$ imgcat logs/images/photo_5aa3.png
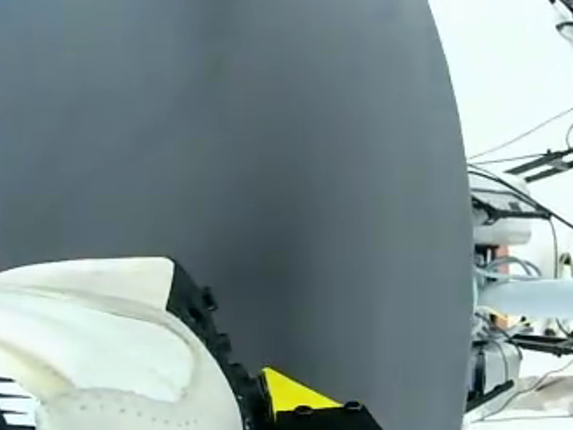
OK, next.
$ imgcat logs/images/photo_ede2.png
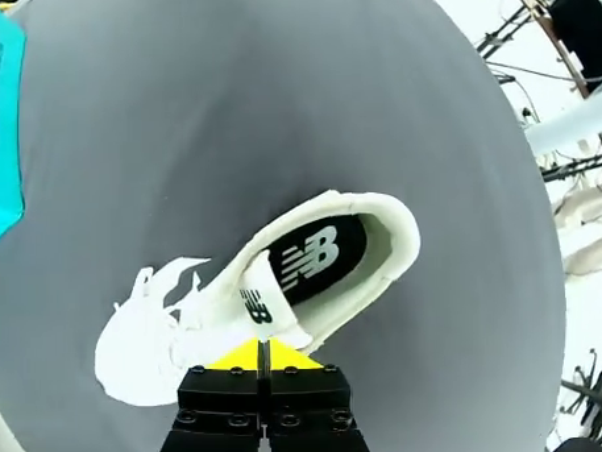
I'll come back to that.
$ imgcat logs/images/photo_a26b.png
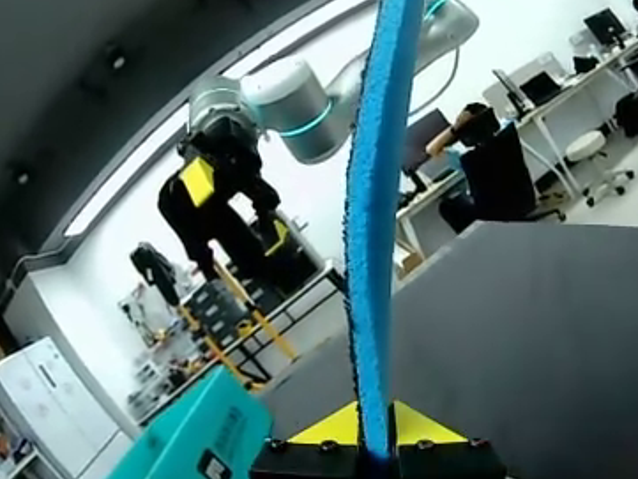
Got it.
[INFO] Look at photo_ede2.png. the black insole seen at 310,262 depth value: 21.2 cm
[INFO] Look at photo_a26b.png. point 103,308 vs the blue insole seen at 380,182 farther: point 103,308
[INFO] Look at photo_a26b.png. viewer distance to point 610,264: 35.3 cm
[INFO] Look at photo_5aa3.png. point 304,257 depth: 38.4 cm
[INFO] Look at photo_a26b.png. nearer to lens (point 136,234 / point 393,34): point 393,34
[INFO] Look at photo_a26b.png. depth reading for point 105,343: 323.8 cm
